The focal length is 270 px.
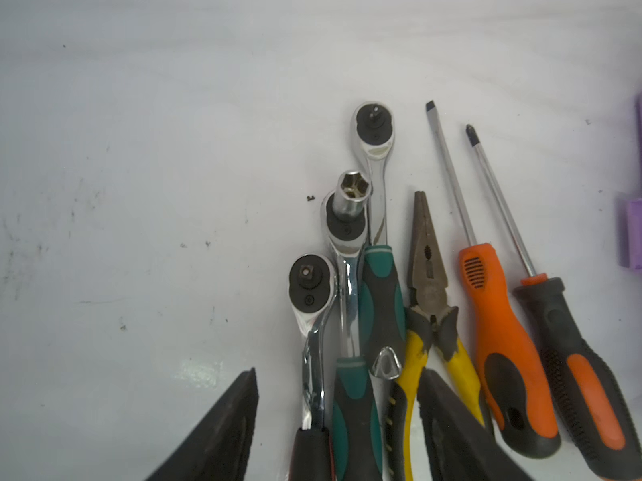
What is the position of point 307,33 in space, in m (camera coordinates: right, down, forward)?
(-0.009, -0.141, 0.194)

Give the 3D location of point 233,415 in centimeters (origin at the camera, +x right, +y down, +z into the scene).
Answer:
(-2.4, 4.5, 7.7)

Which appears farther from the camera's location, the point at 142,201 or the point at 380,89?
the point at 380,89

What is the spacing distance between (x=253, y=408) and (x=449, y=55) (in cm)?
24.5

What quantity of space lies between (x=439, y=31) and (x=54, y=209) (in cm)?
28.1

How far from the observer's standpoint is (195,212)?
166 mm

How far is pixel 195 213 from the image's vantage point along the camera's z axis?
0.17m

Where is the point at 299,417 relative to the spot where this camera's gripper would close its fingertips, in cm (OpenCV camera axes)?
(-1.7, 4.0, 5.2)

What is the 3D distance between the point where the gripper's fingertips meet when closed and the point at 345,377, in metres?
0.05

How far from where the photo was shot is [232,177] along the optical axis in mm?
171

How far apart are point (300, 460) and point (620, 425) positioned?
15.5 centimetres

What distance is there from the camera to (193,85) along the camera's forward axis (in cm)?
18.2

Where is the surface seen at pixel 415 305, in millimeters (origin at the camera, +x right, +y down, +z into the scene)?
(54, 34, 151)

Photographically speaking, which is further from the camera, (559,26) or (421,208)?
(559,26)

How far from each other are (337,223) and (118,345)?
13.1cm

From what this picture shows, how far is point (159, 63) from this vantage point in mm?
184

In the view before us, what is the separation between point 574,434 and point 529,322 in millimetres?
53

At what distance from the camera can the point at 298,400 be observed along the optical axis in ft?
0.49

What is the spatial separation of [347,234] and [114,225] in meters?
0.13

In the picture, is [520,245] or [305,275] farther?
[520,245]

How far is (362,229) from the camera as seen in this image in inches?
5.99

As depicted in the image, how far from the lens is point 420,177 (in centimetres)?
17.7

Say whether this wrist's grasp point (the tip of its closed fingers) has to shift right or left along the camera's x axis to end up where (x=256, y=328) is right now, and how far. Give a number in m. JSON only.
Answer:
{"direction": "left", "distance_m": 0.042}

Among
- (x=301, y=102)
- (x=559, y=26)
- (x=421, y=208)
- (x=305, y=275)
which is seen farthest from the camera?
(x=559, y=26)

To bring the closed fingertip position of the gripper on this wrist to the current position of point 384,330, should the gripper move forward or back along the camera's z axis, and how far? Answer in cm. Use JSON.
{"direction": "forward", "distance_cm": 4.5}

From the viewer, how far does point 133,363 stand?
0.15 meters

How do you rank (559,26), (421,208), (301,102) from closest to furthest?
1. (421,208)
2. (301,102)
3. (559,26)
